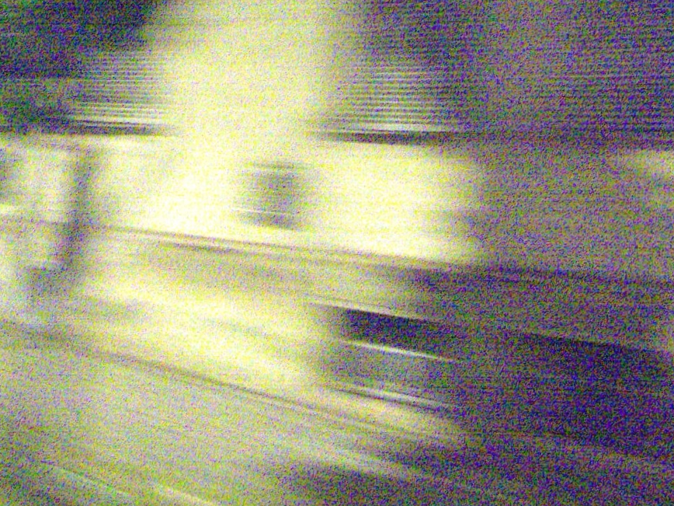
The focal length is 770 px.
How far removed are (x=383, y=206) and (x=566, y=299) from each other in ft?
4.27

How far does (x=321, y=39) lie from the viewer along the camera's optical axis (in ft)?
18.6

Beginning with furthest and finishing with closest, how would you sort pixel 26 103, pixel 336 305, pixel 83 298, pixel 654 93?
pixel 83 298 → pixel 336 305 → pixel 654 93 → pixel 26 103

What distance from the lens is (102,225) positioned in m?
6.40

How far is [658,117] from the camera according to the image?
5145 mm

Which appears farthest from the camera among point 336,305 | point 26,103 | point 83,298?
point 83,298

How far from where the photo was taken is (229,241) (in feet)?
19.5

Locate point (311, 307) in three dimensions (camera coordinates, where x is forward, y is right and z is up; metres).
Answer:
(5.63, -0.20, -0.37)

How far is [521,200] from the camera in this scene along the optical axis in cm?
525

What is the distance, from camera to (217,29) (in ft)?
19.6

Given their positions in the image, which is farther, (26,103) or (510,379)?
(510,379)

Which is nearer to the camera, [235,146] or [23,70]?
[23,70]

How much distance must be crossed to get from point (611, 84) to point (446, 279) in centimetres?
157

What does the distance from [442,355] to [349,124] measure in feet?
5.67

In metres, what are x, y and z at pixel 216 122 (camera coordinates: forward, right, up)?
(6.01, -0.97, 1.00)

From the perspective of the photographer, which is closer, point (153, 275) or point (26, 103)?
point (26, 103)

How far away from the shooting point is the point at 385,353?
18.7ft

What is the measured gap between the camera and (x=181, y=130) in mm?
6129

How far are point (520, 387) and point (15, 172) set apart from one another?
459cm

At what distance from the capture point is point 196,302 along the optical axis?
5979 mm

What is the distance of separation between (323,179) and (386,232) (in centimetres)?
61

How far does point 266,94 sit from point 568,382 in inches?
111

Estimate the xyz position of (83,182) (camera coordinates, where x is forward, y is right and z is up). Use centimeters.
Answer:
(645, -222, 59)
